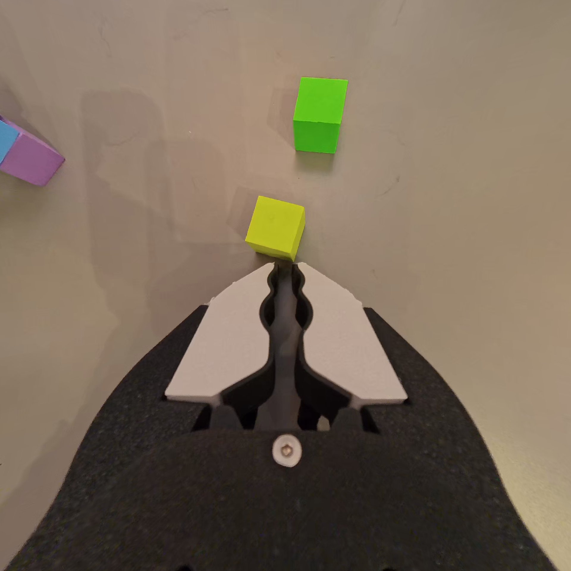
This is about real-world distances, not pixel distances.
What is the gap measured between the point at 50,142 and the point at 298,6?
0.195 metres

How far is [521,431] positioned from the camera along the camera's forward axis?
128mm

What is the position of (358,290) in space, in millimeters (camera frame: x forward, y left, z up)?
(142, -43, -3)

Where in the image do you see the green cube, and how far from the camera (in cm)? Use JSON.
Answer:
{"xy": [319, 114], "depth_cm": 12.8}

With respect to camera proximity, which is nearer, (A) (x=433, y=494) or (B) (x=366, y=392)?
(A) (x=433, y=494)

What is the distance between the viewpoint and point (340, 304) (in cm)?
9.6

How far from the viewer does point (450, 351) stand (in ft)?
0.443

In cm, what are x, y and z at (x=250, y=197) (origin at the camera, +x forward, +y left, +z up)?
(15.3, 2.2, 5.6)

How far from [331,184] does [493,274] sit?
0.107 metres

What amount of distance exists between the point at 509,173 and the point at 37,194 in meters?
0.303

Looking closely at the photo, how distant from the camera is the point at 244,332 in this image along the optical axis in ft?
0.268

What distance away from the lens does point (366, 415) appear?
2.39 inches

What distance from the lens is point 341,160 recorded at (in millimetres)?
150

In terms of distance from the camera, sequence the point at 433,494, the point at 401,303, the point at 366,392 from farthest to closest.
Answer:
the point at 401,303
the point at 366,392
the point at 433,494

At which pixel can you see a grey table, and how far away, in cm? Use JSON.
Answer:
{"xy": [463, 216], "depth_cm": 14.1}

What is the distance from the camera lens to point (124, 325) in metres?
0.152

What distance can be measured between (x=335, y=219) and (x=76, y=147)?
0.185m

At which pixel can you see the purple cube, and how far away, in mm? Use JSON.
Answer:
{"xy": [29, 159], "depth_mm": 151}

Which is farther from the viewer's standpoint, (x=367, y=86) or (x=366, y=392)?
(x=367, y=86)

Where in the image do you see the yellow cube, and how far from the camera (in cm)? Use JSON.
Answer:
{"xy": [275, 227], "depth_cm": 12.4}

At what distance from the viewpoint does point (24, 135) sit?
0.467 ft
